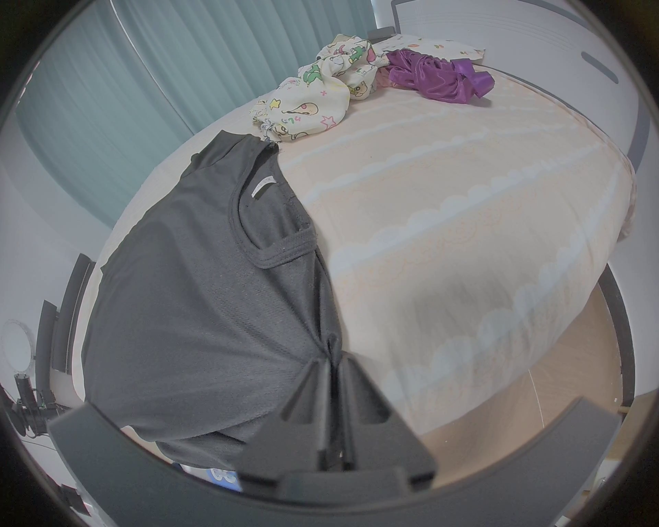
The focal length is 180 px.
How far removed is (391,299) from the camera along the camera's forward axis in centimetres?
9.3

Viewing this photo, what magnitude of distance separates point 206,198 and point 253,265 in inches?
6.20

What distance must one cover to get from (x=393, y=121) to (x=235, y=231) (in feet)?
0.774

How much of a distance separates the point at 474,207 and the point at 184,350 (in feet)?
0.805

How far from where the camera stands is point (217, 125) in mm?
647

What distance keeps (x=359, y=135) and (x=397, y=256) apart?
0.172 metres

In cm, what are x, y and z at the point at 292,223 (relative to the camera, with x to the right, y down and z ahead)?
(-2.8, -3.2, 13.6)

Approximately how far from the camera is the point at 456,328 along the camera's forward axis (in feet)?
0.254

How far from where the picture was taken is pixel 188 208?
0.203m

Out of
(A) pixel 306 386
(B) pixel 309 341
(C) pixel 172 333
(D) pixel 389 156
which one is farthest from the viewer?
(D) pixel 389 156

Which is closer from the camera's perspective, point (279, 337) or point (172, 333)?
point (279, 337)

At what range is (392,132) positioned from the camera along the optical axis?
17.3 centimetres

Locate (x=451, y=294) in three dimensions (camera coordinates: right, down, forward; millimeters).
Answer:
(68, 17, 85)

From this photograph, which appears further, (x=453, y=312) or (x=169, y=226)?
(x=169, y=226)

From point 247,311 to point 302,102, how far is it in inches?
11.15

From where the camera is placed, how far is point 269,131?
0.215 m

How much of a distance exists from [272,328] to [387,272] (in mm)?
74

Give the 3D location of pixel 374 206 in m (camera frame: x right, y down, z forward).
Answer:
(0.034, -0.043, 0.127)

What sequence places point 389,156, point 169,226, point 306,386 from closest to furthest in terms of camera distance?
point 306,386, point 389,156, point 169,226

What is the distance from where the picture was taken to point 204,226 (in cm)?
16.8

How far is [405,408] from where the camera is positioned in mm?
71

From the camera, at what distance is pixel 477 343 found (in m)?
0.072

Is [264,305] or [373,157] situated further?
[373,157]
